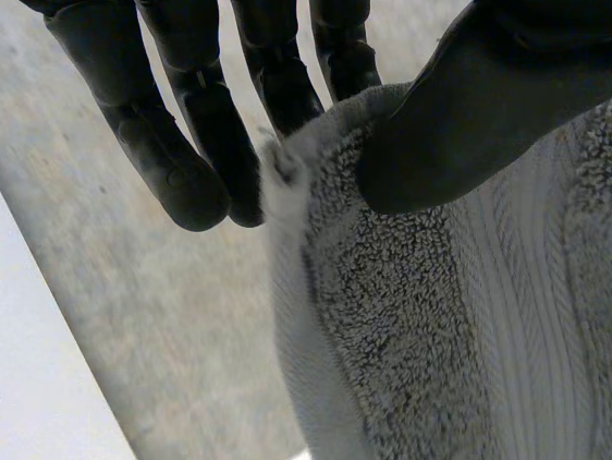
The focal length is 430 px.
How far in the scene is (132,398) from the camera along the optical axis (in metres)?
0.604

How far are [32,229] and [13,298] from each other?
11.4 cm

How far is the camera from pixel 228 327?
2.040 feet

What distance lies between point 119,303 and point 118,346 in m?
0.059

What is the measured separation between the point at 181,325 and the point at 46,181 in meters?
0.283

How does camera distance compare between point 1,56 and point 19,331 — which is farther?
point 1,56

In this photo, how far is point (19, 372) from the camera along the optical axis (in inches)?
19.27

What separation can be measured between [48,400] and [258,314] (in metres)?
0.271

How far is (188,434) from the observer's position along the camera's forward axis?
1.982 ft

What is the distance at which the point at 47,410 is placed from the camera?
484 mm

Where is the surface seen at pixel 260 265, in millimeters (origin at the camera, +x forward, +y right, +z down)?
(635, -66, 52)

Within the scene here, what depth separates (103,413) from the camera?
568mm

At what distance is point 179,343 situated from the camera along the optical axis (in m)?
0.615

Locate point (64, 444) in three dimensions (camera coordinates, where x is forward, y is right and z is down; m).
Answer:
(0.476, -0.266, 0.236)

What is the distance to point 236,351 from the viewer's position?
619 millimetres

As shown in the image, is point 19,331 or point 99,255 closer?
point 19,331

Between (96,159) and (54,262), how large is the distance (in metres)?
0.157

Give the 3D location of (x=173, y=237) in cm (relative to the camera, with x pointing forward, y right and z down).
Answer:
(62.9, -19.2, 1.0)

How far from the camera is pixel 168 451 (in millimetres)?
600

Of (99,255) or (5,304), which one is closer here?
(5,304)

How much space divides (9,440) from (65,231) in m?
0.280
